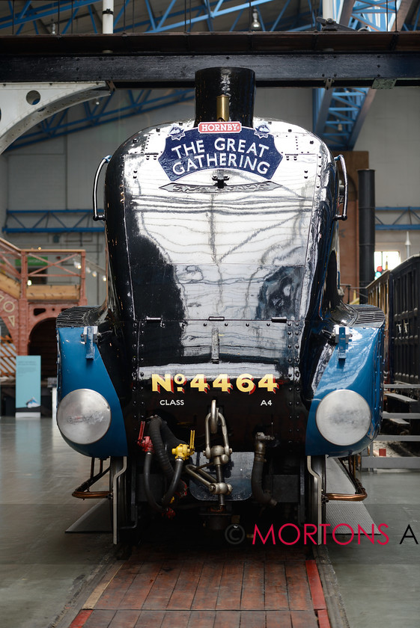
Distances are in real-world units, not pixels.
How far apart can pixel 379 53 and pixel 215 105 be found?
15.5ft

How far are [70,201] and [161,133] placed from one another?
31.2 m

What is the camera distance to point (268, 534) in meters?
6.32

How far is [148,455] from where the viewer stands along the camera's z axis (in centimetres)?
517

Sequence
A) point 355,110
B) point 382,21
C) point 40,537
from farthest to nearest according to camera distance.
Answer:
point 355,110 → point 382,21 → point 40,537

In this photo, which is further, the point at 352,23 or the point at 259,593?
the point at 352,23

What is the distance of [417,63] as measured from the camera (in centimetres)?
992

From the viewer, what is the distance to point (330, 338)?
17.8 feet

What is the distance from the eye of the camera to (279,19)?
28219 mm

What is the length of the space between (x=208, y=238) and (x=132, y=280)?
2.16 feet

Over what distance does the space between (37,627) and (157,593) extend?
2.93 ft

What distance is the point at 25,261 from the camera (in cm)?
2098

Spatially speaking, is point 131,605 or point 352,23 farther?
point 352,23

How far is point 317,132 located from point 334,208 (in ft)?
84.3

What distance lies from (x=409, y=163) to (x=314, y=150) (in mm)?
29322

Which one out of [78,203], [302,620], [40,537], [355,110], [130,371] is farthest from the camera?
[78,203]

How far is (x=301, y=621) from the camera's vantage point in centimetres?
437

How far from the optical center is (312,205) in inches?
226

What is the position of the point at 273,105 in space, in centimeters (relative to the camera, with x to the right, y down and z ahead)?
(289, -951, 3400)

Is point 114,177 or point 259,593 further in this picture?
point 114,177

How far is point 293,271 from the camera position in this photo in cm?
556

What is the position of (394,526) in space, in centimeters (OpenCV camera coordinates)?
(170, 197, 691)

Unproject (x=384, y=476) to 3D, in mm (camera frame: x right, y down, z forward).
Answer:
(2299, 2146, 9859)
